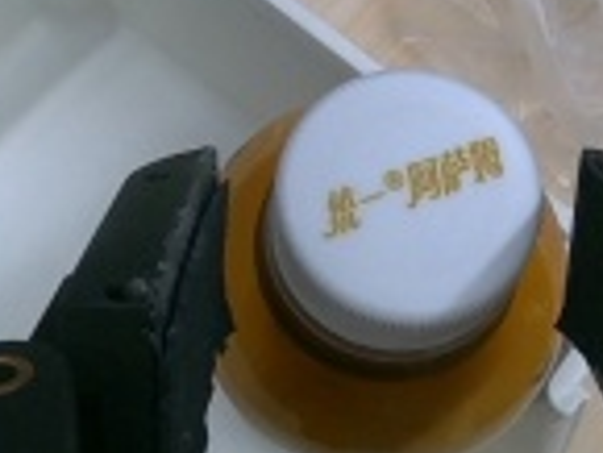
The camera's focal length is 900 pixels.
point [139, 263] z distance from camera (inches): 3.1
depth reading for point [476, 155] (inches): 3.3
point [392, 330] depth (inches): 3.3
